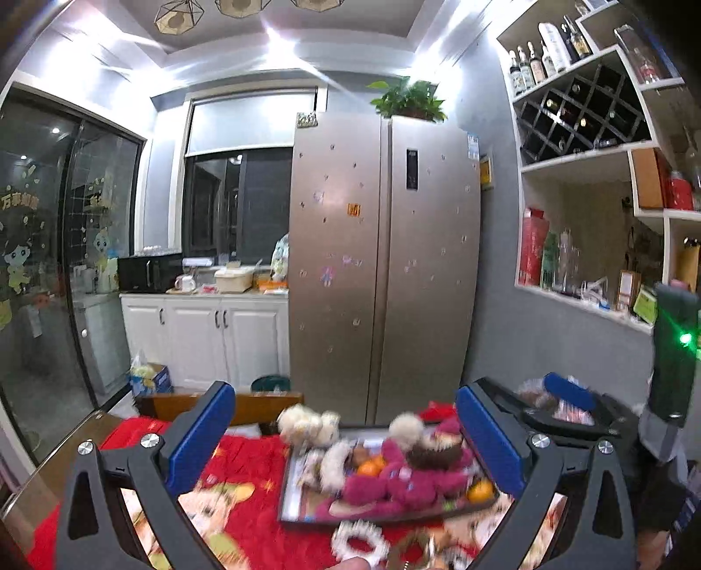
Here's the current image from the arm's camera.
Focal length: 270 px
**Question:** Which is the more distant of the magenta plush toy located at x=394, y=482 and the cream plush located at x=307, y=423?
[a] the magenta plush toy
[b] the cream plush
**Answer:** b

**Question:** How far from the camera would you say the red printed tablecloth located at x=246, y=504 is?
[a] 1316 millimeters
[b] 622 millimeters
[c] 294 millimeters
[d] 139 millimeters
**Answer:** c

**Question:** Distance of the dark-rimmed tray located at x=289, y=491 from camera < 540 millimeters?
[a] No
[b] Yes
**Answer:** b

